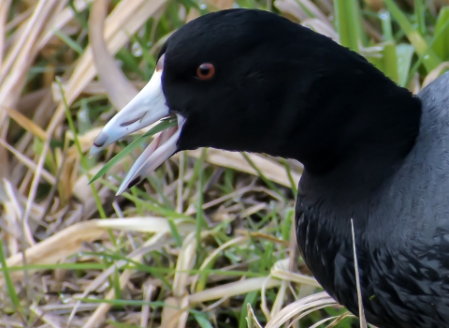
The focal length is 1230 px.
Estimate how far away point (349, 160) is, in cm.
40.1
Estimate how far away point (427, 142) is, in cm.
40.1
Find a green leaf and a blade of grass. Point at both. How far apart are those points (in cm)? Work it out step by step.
Green leaf: at (133, 146), depth: about 42.5 cm
Blade of grass: at (79, 148), depth: about 49.2 cm
Gap in the image plane: about 2.7 cm
Depth gap = 49.2 - 42.5 = 6.7 cm
Straight-line distance = sqrt(gap in the image plane^2 + depth gap^2) = sqrt(2.7^2 + 6.7^2) = 7.2 cm
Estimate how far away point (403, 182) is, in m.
0.396
